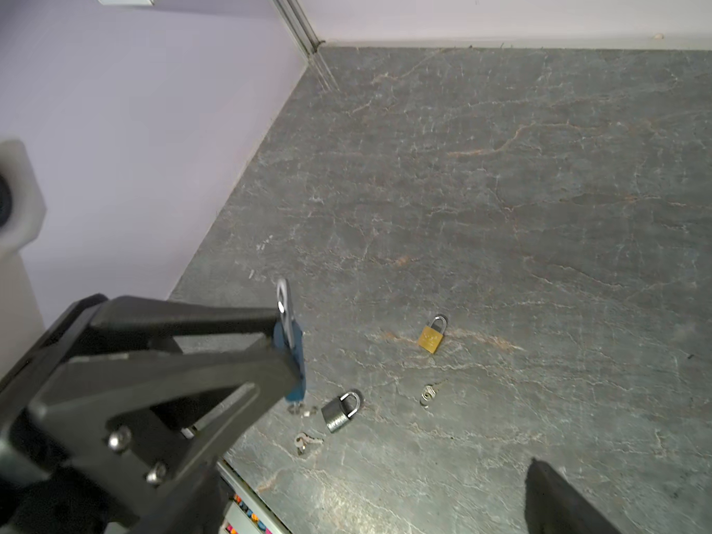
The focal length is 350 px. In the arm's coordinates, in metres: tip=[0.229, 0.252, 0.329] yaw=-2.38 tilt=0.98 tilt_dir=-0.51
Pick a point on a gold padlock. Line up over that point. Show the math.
Gold padlock: pixel (430, 338)
Where the gripper would land: (495, 468)
Offset right in the image ≈ -0.055 m
Offset up in the image ≈ 0.131 m
Image right, in the arm's axes = (cos(yaw), sin(yaw)) = (cos(-2.38), sin(-2.38)) = (-0.724, -0.690)
Image up, in the arm's axes = (-sin(yaw), cos(yaw)) = (0.690, -0.724)
Move = offset right · image right + offset up · image up = -0.055 · (-0.724, -0.690) + 0.131 · (0.690, -0.724) = (0.130, -0.057) m
New position = tip + move = (0.229, 0.252) + (0.130, -0.057) = (0.359, 0.195) m
Length of the move = √(0.130² + (-0.057)²) = 0.142 m
Lined up already (within 0.02 m)? 0.142 ≥ 0.02, so no
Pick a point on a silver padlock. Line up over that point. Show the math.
Silver padlock: pixel (341, 411)
Where the gripper would land: (495, 468)
Offset right in the image ≈ -0.172 m
Offset up in the image ≈ 0.059 m
Image right, in the arm's axes = (cos(yaw), sin(yaw)) = (cos(-2.38), sin(-2.38)) = (-0.724, -0.690)
Image up, in the arm's axes = (-sin(yaw), cos(yaw)) = (0.690, -0.724)
Move = offset right · image right + offset up · image up = -0.172 · (-0.724, -0.690) + 0.059 · (0.690, -0.724) = (0.165, 0.076) m
New position = tip + move = (0.229, 0.252) + (0.165, 0.076) = (0.394, 0.328) m
Length of the move = √(0.165² + 0.076²) = 0.182 m
Lined up already (within 0.02 m)? 0.182 ≥ 0.02, so no
